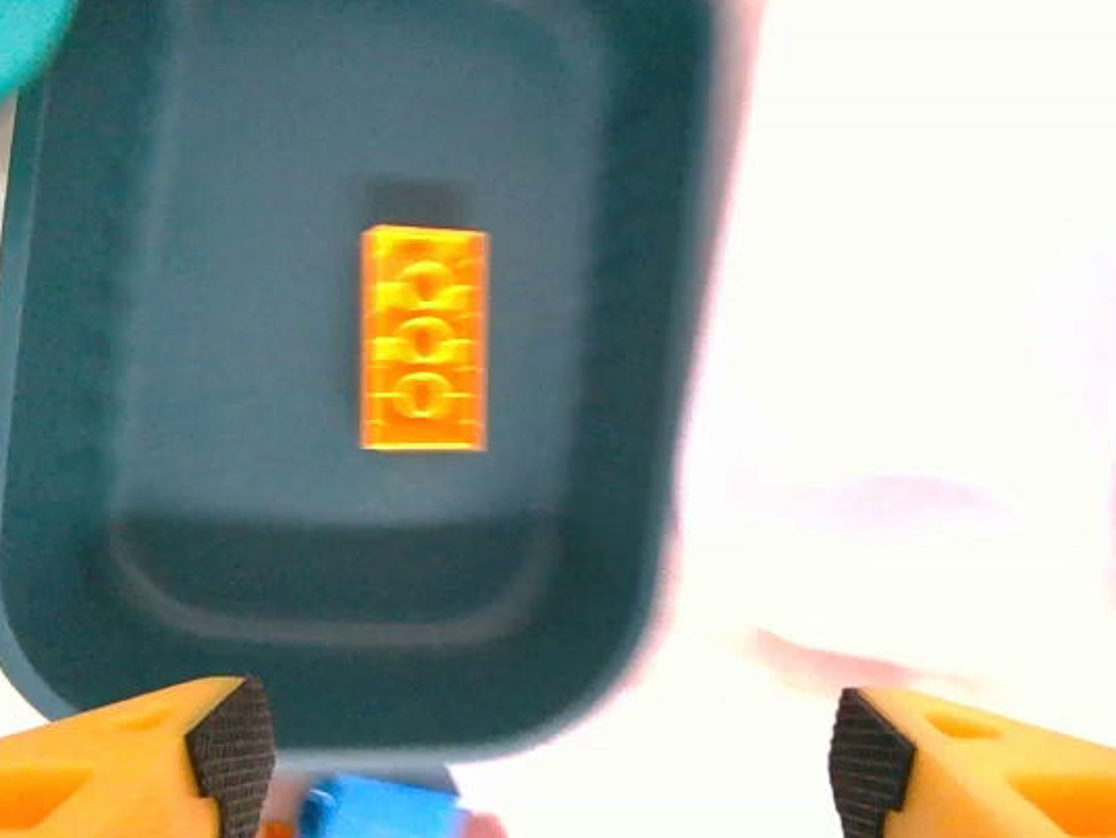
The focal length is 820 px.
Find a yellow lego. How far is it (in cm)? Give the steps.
Location: (422, 273)
Edges: (424, 229), (424, 450)
Size in pixels = 450 − 229 = 221 px
Actual size ≈ 6.4 cm
Depth = focal length × actual size ÷ size in pixels = 820 × 6.4 ÷ 221 = 23.7 cm
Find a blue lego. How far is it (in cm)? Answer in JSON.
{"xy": [377, 834], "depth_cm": 23.2}
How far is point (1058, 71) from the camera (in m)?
0.306
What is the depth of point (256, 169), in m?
0.243
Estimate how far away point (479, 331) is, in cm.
26.4
